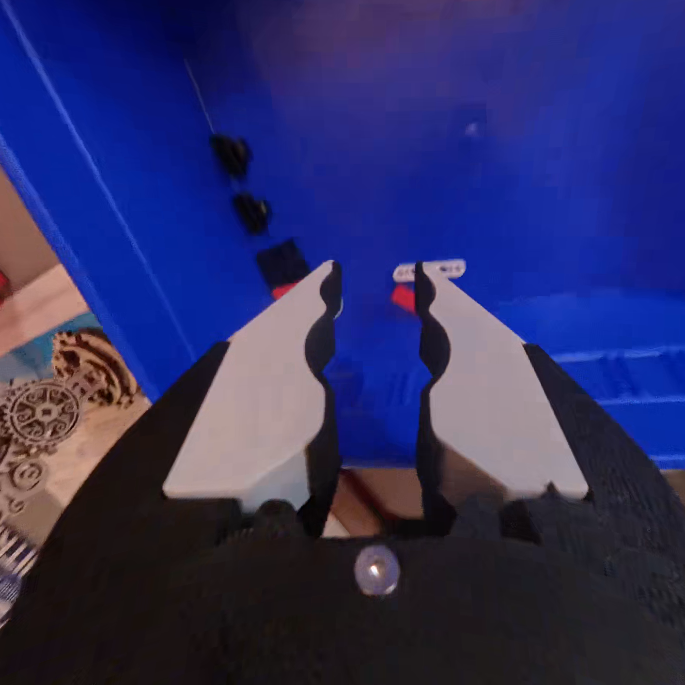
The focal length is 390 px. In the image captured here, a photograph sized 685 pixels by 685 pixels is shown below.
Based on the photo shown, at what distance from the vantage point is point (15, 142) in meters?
0.12

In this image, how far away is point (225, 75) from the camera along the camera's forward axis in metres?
0.18

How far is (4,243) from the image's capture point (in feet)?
0.94

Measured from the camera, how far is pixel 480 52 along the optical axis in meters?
0.15

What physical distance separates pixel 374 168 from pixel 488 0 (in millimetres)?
83

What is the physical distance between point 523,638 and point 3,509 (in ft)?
0.82

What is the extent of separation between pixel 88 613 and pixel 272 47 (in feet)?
0.68

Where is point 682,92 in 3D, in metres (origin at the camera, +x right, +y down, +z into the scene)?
(0.142, -0.104, 0.138)

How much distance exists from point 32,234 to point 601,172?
34.4 cm

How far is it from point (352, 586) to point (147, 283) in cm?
15.2

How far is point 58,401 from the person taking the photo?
23.9 cm

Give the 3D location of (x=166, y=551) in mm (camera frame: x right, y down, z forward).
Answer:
(-24, 29, 62)

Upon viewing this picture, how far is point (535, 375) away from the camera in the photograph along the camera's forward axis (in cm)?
8.3

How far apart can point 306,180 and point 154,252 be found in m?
0.08

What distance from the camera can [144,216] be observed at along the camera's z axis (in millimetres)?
167

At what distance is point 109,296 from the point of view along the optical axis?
154mm

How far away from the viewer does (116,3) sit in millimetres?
153

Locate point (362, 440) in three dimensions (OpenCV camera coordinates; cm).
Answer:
(1.0, 4.0, 17.1)
